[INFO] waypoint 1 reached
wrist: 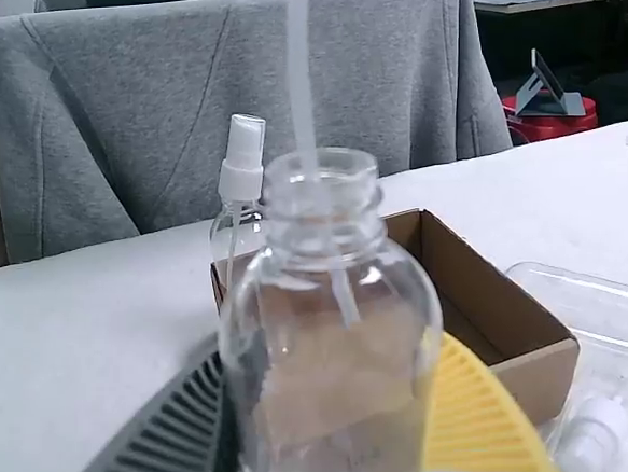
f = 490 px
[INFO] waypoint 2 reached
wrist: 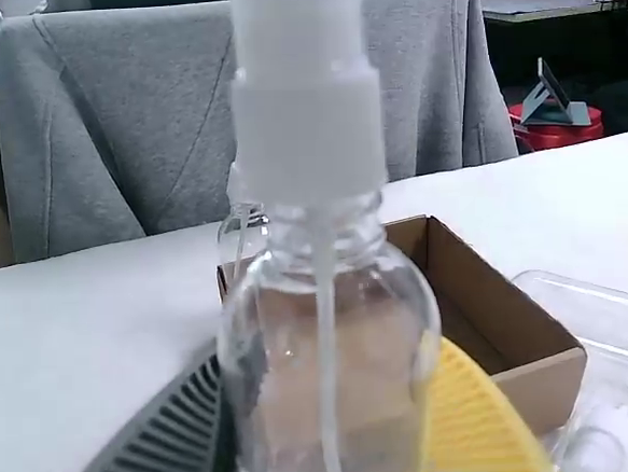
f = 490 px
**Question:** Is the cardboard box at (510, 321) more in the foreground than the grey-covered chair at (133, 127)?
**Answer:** yes

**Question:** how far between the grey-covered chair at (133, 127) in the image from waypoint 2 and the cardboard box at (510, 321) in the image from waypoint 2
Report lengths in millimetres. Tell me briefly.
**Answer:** Roughly 358 millimeters.

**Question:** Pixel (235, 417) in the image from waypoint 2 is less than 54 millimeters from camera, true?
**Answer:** no

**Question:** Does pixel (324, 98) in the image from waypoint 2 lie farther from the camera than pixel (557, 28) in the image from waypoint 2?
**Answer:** no

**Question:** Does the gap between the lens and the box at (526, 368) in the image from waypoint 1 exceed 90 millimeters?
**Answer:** yes

